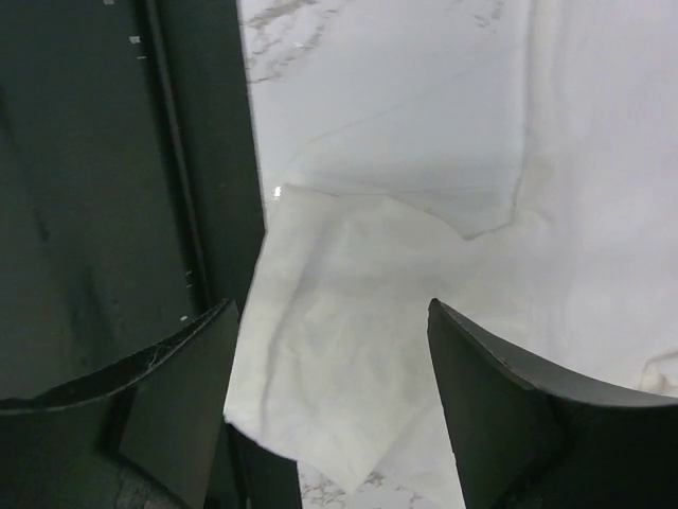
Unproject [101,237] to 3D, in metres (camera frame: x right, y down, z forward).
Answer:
(-0.106, -0.008, 0.185)

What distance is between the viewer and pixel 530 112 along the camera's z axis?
0.175 m

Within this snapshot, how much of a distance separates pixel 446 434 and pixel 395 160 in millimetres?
162

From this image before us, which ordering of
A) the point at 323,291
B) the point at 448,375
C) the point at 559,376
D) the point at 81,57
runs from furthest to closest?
the point at 323,291 → the point at 81,57 → the point at 448,375 → the point at 559,376

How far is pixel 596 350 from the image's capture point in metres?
0.220

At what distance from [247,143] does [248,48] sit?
37 millimetres

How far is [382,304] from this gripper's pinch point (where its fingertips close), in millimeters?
63

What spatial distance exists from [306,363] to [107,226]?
11.6 centimetres

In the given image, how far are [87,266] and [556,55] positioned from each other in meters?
0.224

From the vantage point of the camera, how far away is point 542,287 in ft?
0.676

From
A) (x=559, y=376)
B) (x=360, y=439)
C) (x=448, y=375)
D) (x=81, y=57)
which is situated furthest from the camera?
(x=360, y=439)

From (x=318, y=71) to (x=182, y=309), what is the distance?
0.126 meters

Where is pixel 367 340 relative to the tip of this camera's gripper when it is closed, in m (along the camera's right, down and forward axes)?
(0.018, 0.023, 0.065)

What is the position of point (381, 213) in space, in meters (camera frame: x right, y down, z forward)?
(0.021, -0.019, 0.189)

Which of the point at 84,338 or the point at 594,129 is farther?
the point at 84,338

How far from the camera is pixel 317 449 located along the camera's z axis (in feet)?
0.789

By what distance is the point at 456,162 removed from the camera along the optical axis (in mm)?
182

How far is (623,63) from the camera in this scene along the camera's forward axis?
16.9cm

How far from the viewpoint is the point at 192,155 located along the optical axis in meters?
0.176

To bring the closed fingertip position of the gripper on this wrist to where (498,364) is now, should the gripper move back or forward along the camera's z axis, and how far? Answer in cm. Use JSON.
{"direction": "back", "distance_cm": 6.0}

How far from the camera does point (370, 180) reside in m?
0.184

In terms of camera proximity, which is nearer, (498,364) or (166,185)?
(498,364)

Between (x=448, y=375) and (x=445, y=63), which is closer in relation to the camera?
(x=448, y=375)

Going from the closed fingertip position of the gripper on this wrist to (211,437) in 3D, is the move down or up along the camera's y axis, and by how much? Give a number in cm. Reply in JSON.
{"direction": "down", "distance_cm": 3.1}

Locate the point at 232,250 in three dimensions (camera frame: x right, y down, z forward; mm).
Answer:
(-49, -2, 193)

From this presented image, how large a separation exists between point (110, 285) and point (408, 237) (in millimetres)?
142

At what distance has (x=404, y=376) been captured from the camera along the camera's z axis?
8.80 inches
